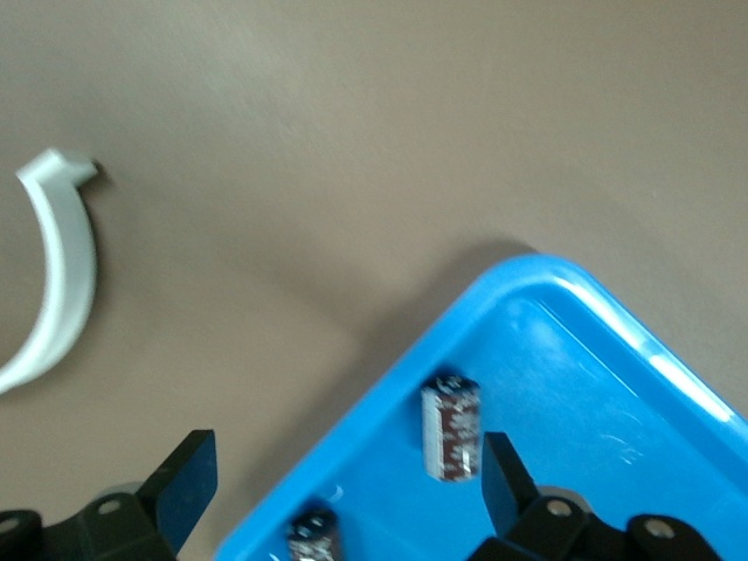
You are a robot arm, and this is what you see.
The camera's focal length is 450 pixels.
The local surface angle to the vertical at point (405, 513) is 89°.
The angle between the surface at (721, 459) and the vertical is 18°.
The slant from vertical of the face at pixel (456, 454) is 84°.
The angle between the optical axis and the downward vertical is 8°.
